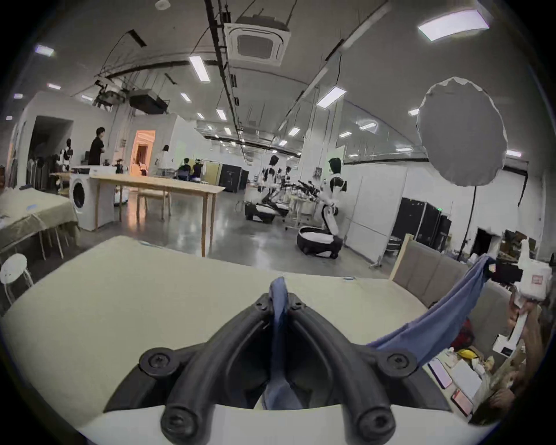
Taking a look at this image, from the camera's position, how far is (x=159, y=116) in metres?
4.535

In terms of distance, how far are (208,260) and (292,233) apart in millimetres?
2730

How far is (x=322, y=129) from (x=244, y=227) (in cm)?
468.2

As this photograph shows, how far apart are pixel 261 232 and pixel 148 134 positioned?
6513mm

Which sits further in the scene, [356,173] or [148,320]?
[356,173]

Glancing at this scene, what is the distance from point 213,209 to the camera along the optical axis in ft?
6.852

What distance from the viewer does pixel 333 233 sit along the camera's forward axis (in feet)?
8.218

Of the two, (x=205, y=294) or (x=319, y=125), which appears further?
(x=319, y=125)

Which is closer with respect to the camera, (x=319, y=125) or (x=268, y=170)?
(x=268, y=170)

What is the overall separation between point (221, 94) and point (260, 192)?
5.658 meters

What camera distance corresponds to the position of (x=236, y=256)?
1968 mm

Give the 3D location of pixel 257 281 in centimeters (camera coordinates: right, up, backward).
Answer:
(-10.2, -28.7, -77.1)

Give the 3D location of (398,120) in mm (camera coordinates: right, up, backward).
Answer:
(5139, 4362, -4861)

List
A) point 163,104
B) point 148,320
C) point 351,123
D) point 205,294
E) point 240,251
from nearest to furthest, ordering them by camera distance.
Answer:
point 148,320
point 205,294
point 240,251
point 163,104
point 351,123

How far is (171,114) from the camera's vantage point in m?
4.649

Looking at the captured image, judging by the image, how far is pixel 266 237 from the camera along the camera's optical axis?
2.877 meters

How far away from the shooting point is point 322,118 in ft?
16.949

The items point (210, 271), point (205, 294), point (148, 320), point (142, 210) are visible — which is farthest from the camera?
point (142, 210)

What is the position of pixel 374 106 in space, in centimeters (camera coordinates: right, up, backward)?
(385.6, 467.1, -478.5)

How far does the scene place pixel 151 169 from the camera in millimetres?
5026

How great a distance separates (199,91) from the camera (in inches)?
207.95

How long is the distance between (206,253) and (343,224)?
109.15 inches

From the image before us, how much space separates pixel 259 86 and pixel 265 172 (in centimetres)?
513.5
